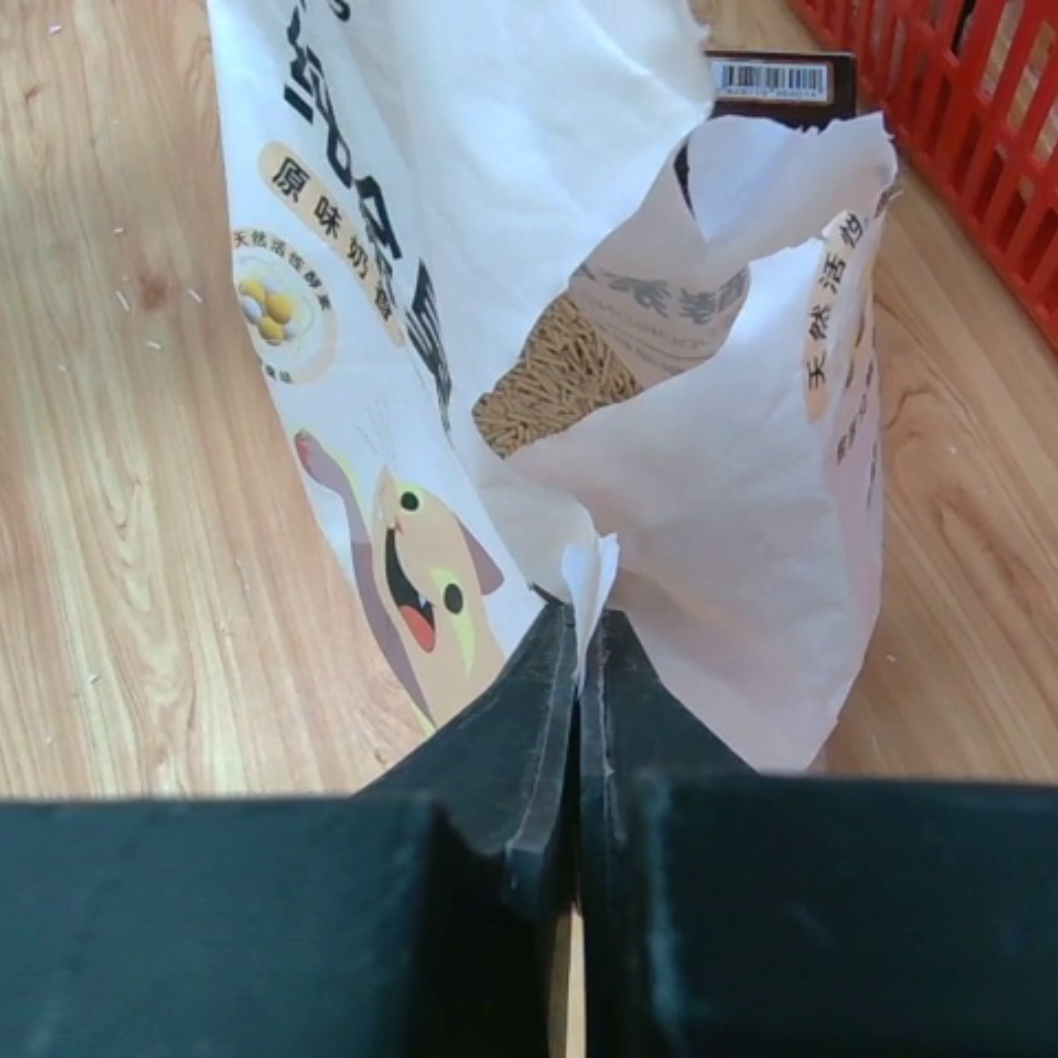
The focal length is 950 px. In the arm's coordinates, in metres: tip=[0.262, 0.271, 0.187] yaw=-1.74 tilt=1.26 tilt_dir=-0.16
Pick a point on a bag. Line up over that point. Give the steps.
Bag: pixel (699, 505)
Spot straight below the gripper: (579, 774)
Error right in the image ≈ 0.024 m
Error up in the image ≈ 0.014 m
Image right, in the arm's axes = (cos(yaw), sin(yaw)) = (cos(-1.74), sin(-1.74)) = (-0.168, -0.986)
Image up, in the arm's axes = (-sin(yaw), cos(yaw)) = (0.986, -0.168)
Move = error right * image right + error up * image up = 0.024 * (-0.168, -0.986) + 0.014 * (0.986, -0.168) = (0.010, -0.026) m
New position = tip + move = (0.262, 0.271) + (0.010, -0.026) = (0.272, 0.245) m
Length of the move = sqrt(0.010^2 + (-0.026)^2) = 0.028 m
Lined up to begin with (within 0.02 m)? 0.028 >= 0.02, so no
